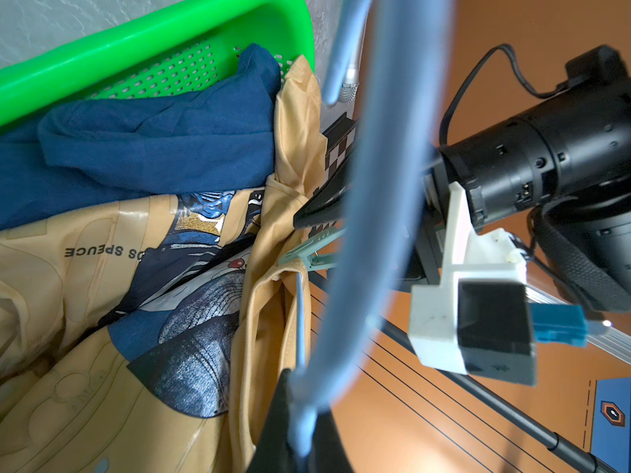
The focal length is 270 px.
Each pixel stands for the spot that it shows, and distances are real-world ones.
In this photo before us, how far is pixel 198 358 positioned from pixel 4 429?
0.109 meters

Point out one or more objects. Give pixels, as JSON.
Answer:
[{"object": "blurred hanger", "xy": [379, 204]}]

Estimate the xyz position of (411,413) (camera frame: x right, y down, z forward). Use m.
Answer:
(0.215, 0.371, 0.621)

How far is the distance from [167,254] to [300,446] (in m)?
0.164

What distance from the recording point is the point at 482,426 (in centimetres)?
61.1

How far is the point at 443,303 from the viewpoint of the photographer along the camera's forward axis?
122 mm

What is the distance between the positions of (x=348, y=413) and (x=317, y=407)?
644 mm

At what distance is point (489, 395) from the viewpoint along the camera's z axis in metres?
0.429

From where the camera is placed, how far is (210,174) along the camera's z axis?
0.207 meters

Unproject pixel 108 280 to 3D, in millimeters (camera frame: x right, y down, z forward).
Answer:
(-136, 27, 166)

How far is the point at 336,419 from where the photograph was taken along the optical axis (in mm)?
607

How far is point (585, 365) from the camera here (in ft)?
2.254

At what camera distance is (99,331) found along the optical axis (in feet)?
0.566

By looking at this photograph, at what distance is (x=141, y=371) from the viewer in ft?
0.517

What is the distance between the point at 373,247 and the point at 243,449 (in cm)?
14.3

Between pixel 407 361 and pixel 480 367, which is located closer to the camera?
pixel 480 367

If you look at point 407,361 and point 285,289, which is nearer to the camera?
point 285,289

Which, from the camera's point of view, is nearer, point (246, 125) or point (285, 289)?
point (285, 289)
